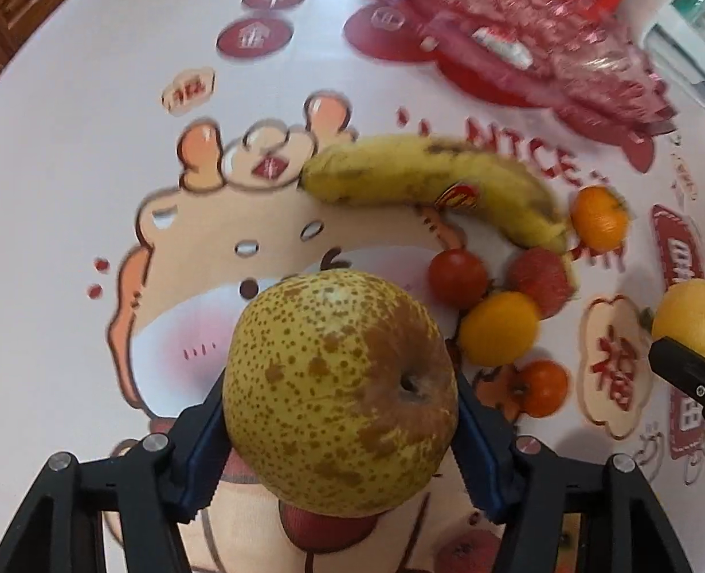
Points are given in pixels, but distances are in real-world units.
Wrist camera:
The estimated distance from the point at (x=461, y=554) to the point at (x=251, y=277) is 0.16 metres.
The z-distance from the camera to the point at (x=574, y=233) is 0.18 metres.
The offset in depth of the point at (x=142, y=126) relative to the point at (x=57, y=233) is 0.02 metres.
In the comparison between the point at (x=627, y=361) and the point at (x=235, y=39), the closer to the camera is the point at (x=627, y=361).
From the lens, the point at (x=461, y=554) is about 0.12 metres away.
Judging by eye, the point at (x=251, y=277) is 0.15 metres from the camera.
